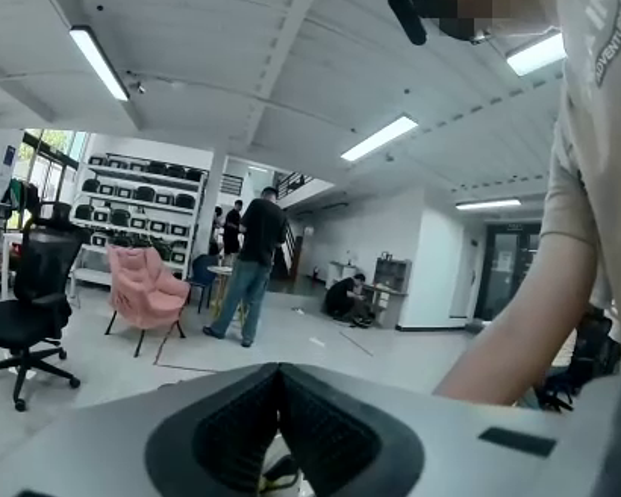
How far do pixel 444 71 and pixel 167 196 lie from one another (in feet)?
12.164

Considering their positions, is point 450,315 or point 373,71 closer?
point 373,71

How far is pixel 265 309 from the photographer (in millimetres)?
3869

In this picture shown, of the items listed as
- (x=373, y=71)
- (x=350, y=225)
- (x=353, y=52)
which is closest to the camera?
(x=353, y=52)

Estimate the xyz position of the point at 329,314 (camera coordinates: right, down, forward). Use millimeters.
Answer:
(390, 1302, 4441)

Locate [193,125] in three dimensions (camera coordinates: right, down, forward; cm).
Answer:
(-184.2, -203.2, 313.4)

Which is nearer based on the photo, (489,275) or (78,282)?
(78,282)

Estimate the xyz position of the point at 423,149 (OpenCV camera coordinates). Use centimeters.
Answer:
(166.3, -143.1, 308.3)

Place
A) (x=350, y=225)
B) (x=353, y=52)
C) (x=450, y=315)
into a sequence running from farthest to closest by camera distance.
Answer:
(x=350, y=225) → (x=450, y=315) → (x=353, y=52)

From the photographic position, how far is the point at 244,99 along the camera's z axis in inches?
91.05

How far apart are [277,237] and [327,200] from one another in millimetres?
3742

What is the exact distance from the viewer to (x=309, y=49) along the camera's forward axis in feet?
5.568

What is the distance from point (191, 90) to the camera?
2.272 m

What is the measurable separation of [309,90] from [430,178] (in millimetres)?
2751

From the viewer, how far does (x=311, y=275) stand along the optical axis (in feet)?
20.674

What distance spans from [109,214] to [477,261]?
7426 mm

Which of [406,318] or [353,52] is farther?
[406,318]

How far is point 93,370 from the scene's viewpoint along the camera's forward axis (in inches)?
42.47

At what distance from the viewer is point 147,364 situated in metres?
1.424

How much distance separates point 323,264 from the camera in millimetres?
6306

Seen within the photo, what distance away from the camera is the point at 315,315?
4140mm

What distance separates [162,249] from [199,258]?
58.3 centimetres

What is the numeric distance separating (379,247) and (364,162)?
6.111 ft
